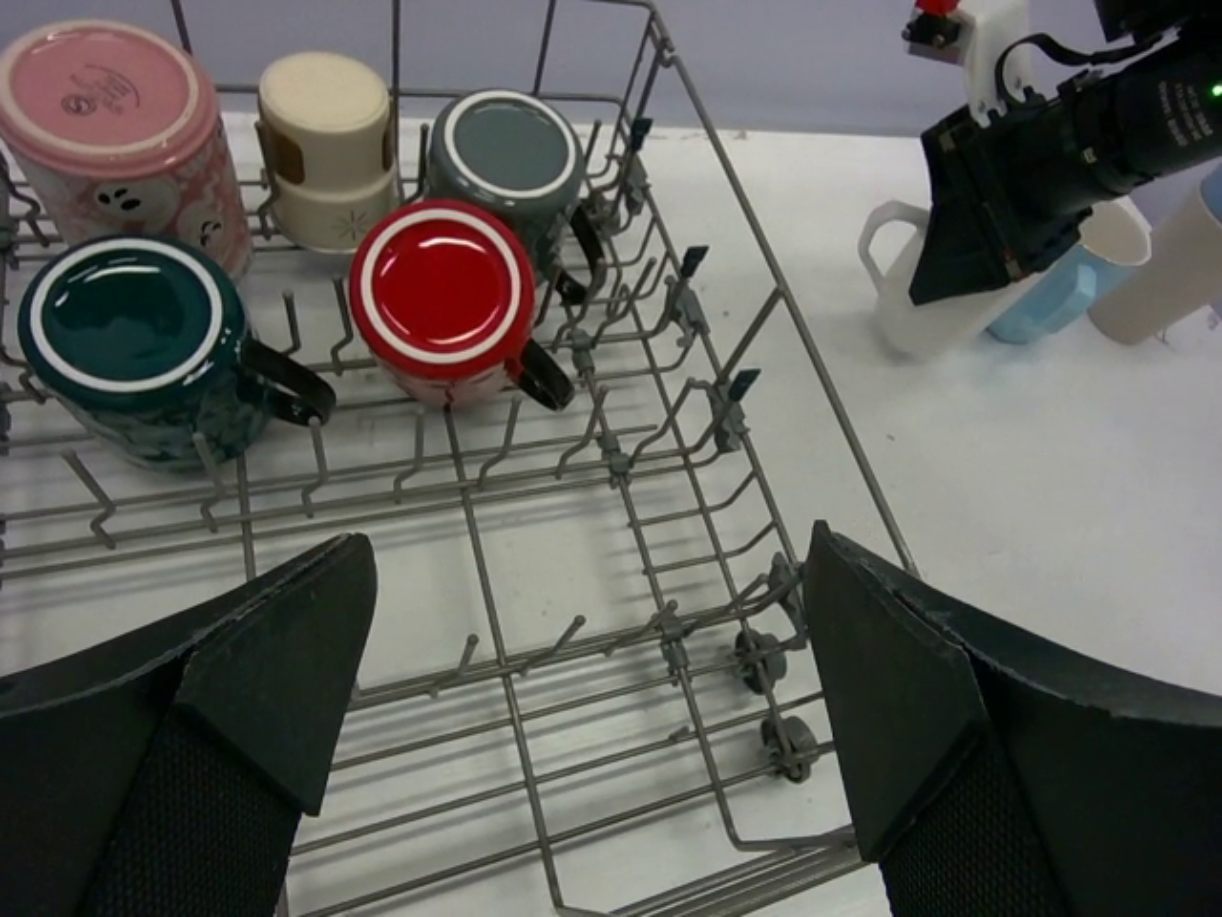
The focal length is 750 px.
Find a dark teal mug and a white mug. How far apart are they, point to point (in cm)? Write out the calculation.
Dark teal mug: pixel (134, 325), depth ≈ 30.0 cm
White mug: pixel (329, 125), depth ≈ 37.6 cm
Difference in the image plane ≈ 12.6 cm
Depth difference = 37.6 - 30.0 = 7.6 cm
Straight-line distance = sqrt(difference in the image plane^2 + depth difference^2) = sqrt(12.6^2 + 7.6^2) = 14.7 cm
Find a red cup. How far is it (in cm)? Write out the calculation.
Position in the image: (440, 281)
Edge pixels: (370, 346), (534, 290)
Span in pixels = sqrt((534 - 370)^2 + (346 - 290)^2) = 173 px
Actual span ≈ 7.6 cm
Distance from the camera = focal length * actual span / span in pixels = 750 * 7.6 / 173 = 32.9 cm
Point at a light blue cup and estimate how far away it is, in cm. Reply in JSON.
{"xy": [1114, 247], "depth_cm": 55.5}
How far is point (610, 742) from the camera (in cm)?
38.8
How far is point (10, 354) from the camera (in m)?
0.40
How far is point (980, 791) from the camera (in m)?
0.07
